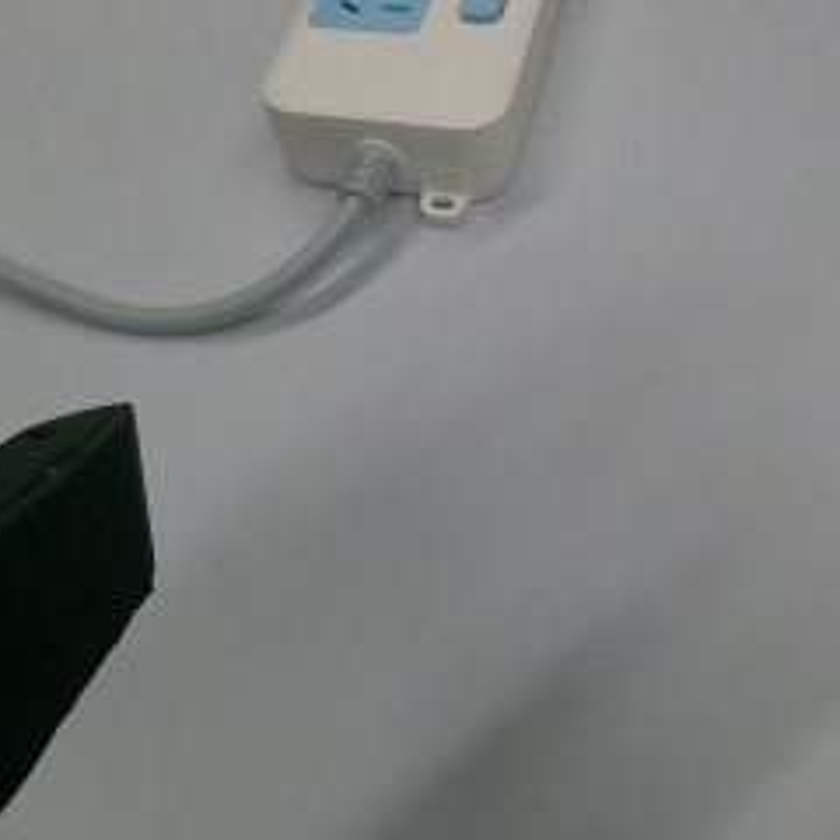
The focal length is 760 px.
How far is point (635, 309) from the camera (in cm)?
19.7
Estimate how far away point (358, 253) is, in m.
0.21
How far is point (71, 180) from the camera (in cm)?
23.9
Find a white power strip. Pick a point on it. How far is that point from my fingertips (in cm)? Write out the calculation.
Where the fingertips would meet: pixel (531, 464), depth: about 11.2 cm
White power strip: pixel (407, 75), depth: about 20.5 cm
Forward = object depth - fingertip depth = 20.5 - 11.2 = 9.3 cm
Right of the fingertips: about -2.5 cm
Down from the fingertips: about -10.0 cm
Straight-line distance = sqrt(forward^2 + right^2 + down^2) = sqrt(9.3^2 + (-2.5)^2 + (-10.0)^2) = 13.9 cm
